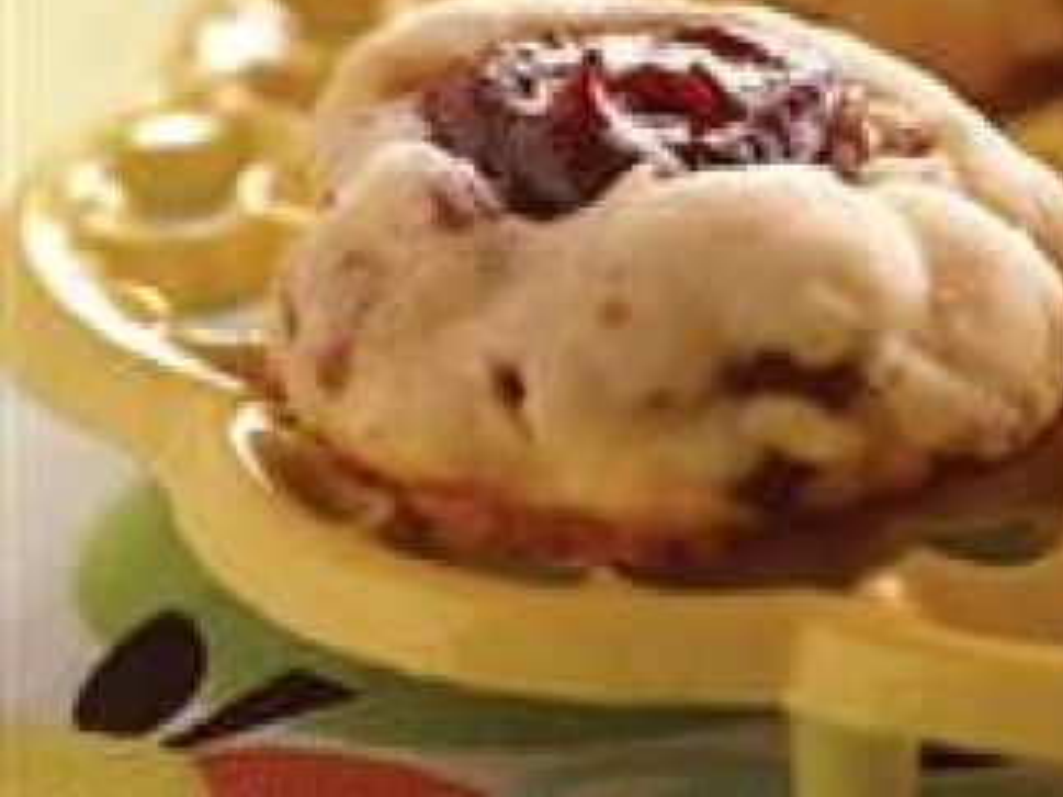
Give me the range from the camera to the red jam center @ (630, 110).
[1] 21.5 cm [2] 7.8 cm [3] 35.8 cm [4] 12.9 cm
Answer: 3
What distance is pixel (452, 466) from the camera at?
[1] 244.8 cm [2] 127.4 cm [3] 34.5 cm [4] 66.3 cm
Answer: 3
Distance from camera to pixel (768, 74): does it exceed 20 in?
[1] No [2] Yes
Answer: 1
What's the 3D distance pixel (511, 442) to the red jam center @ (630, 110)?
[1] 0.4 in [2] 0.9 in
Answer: 2
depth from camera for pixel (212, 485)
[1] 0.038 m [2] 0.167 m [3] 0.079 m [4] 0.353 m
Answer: 4
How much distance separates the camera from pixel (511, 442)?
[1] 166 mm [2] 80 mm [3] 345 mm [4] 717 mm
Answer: 3
